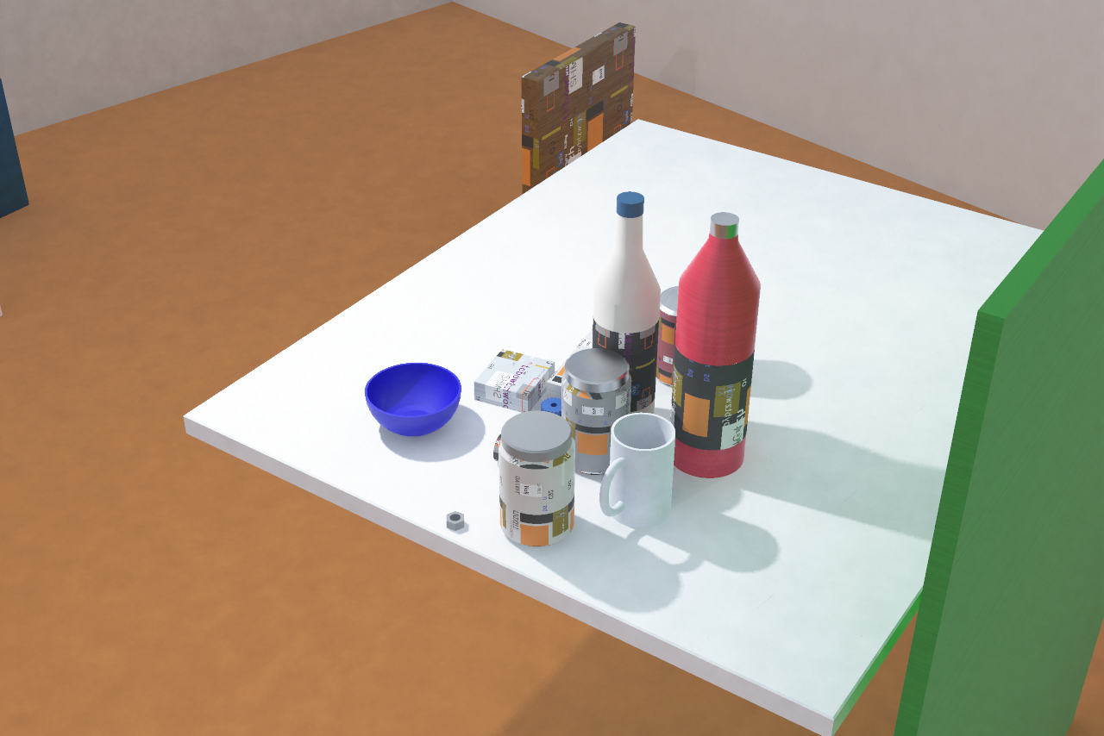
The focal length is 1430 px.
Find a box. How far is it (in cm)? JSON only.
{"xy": [513, 381], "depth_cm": 175.0}
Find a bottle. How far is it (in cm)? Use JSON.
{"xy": [630, 303], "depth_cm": 159.5}
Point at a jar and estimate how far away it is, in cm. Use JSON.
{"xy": [594, 403], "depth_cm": 158.0}
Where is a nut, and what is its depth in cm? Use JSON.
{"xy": [454, 520], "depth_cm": 157.4}
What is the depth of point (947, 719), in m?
1.387
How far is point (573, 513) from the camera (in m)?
1.551
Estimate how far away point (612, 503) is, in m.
1.571
